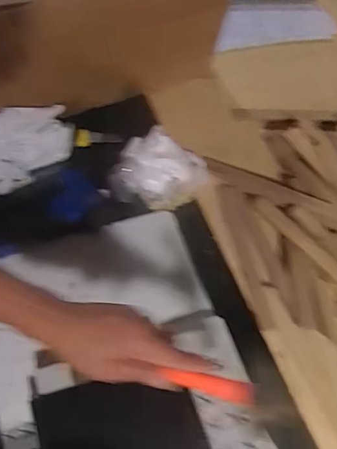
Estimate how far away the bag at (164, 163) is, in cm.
70.8
